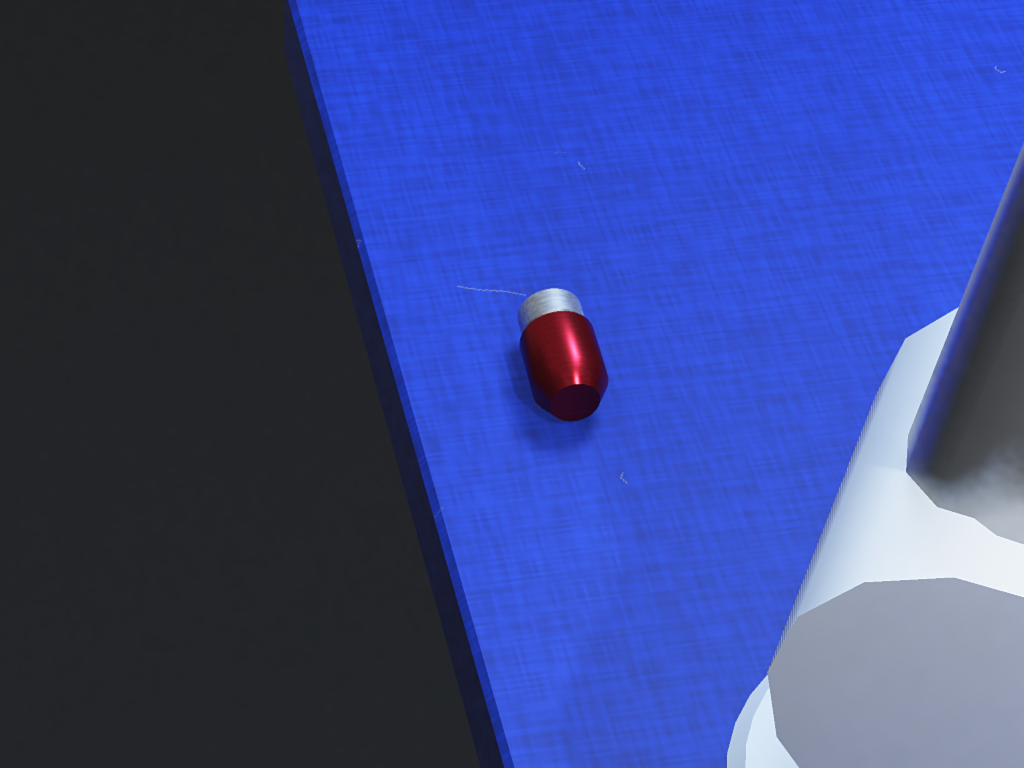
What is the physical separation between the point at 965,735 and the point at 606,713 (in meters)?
0.15

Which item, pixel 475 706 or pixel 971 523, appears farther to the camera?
pixel 475 706

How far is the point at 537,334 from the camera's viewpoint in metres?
0.84

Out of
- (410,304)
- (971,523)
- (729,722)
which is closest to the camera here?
(971,523)

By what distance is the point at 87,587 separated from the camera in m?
1.91

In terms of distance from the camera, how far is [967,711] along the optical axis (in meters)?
0.63

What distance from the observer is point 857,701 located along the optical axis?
0.64 metres

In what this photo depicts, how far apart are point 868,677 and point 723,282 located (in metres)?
0.27

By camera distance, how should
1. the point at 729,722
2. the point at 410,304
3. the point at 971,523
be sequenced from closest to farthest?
the point at 971,523 < the point at 729,722 < the point at 410,304

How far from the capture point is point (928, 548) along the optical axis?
617mm

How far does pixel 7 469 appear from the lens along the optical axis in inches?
78.21

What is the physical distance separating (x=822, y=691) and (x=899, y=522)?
1.60 inches

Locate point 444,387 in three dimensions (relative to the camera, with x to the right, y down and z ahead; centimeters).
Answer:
(-1.9, 0.1, 85.3)

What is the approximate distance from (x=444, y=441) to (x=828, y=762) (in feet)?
0.69

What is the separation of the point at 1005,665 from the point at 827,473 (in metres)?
0.22

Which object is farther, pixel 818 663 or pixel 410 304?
pixel 410 304

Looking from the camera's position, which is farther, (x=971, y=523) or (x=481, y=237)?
(x=481, y=237)

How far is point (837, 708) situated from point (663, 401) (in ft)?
0.72

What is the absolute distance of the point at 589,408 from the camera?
2.747 ft

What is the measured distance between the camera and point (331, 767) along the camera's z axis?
1.81m

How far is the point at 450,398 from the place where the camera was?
84.9 centimetres

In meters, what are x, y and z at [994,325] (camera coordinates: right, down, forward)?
(0.094, -0.011, 0.598)

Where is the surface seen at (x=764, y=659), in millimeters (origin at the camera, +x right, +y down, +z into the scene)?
(64, 70, 783)
